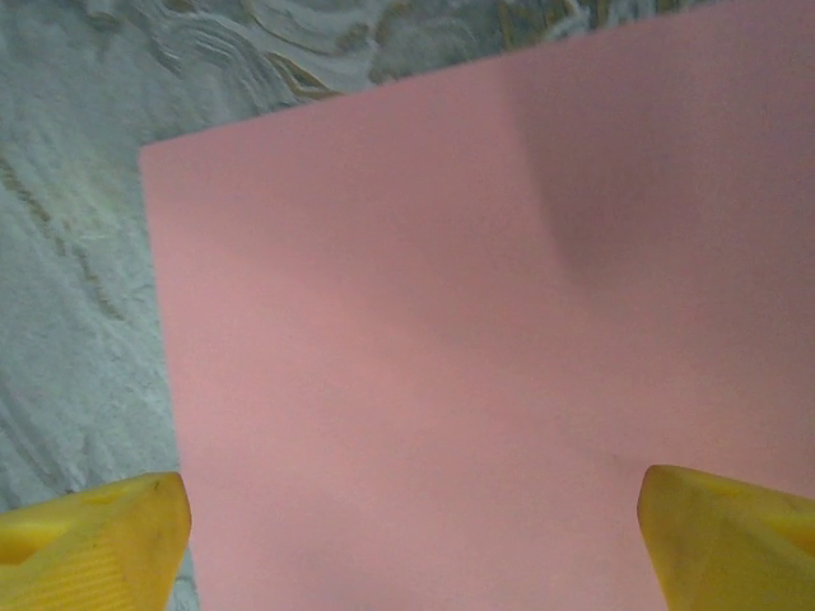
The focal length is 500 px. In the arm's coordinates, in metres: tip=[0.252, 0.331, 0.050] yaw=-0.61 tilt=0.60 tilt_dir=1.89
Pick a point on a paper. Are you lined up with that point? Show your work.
Paper: at (467, 293)
Spot straight below the gripper: (478, 438)
Error right in the picture ≈ -0.002 m
Error up in the picture ≈ 0.035 m
Picture right, in the arm's axes = (cos(yaw), sin(yaw)) = (cos(-0.61), sin(-0.61)) = (0.820, -0.573)
Picture up, in the arm's axes = (-sin(yaw), cos(yaw)) = (0.573, 0.820)
Move = error right × picture right + error up × picture up = -0.002 × (0.820, -0.573) + 0.035 × (0.573, 0.820) = (0.018, 0.030) m
Goal = tip + move = (0.252, 0.331) + (0.018, 0.030) = (0.270, 0.361) m
Length of the move = √(0.018² + 0.030²) = 0.035 m
Lined up (within 0.02 m)? 0.035 ≥ 0.02, so no
